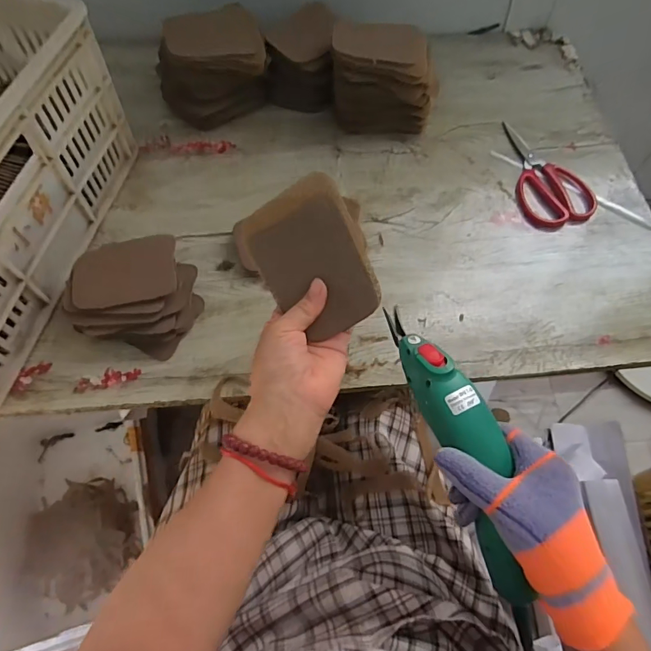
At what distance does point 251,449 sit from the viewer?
31.9 centimetres

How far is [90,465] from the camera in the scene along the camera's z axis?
957mm

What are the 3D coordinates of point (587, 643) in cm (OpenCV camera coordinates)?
(16.3, 19.8, 27.5)

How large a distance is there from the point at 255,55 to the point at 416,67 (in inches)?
8.43

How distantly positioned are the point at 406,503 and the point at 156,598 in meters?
0.259

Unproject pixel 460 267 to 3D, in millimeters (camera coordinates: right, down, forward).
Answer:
(172, -73, 573)

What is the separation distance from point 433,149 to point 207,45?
1.115ft

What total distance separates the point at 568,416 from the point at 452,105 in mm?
782

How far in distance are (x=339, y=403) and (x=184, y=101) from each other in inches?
18.29

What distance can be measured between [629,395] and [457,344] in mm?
852

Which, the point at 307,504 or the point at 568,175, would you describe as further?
the point at 568,175

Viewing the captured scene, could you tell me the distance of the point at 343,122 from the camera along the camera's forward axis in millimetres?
672

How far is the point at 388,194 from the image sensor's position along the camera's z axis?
62.2 centimetres

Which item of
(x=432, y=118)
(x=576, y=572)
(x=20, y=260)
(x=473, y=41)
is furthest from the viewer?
(x=473, y=41)

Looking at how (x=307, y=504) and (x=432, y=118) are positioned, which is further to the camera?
(x=432, y=118)

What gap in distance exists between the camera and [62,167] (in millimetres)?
501

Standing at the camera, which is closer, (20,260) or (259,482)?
(259,482)

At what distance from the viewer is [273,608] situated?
1.169 feet

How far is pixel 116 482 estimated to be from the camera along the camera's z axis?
3.121 feet

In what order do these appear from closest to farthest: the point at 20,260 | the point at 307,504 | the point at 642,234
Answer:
the point at 20,260, the point at 307,504, the point at 642,234

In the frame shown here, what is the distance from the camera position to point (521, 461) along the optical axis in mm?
325

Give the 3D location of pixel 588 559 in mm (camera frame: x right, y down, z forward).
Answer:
(165, 147, 279)

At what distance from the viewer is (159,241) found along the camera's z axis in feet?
1.637
